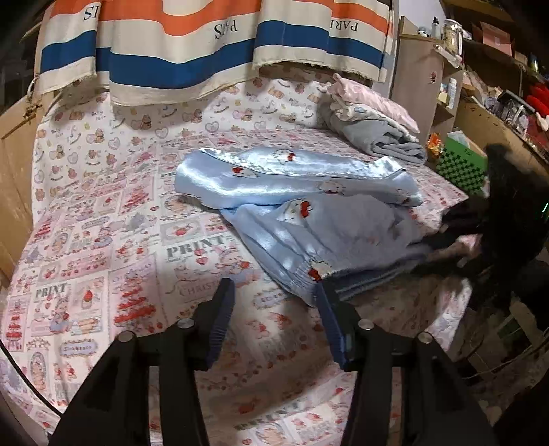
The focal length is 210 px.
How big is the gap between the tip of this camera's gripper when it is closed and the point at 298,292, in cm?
2.1

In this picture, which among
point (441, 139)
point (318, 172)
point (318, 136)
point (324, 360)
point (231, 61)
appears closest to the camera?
point (324, 360)

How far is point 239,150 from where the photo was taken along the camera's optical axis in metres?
0.37

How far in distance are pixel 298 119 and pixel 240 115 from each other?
17.3 cm

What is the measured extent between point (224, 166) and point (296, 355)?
17.8 centimetres

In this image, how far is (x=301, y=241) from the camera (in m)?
0.15

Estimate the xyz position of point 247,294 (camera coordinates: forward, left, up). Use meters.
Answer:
(0.150, 0.019, -0.049)

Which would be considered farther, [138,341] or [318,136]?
[318,136]

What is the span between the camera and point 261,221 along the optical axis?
0.17 m

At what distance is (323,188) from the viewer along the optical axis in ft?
0.67

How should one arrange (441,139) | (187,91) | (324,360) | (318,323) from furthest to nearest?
(441,139) > (187,91) > (318,323) > (324,360)

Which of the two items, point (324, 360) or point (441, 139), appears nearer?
point (324, 360)

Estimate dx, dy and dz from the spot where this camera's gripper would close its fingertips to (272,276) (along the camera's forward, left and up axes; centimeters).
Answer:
(2.8, 0.0, -0.2)

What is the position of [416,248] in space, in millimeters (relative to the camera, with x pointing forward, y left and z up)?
(160, -131, -18)

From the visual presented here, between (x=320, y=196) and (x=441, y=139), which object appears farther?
(x=441, y=139)

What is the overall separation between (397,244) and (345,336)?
5.02 inches

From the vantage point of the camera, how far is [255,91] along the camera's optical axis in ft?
1.47

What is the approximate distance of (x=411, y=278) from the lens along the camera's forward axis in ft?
0.57

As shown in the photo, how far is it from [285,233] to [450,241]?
0.16 metres

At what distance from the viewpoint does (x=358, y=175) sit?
0.28 metres

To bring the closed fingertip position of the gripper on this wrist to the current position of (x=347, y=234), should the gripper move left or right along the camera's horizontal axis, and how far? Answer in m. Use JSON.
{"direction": "right", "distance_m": 0.058}

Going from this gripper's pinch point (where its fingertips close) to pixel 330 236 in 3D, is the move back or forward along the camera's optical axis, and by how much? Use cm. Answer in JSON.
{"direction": "forward", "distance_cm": 2.2}

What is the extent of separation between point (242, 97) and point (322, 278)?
488 millimetres

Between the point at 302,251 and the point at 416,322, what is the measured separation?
13.9 centimetres

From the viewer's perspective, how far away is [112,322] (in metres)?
0.11

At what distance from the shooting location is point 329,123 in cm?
55.7

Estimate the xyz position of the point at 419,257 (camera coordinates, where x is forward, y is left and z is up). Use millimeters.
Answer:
(158, -134, -26)
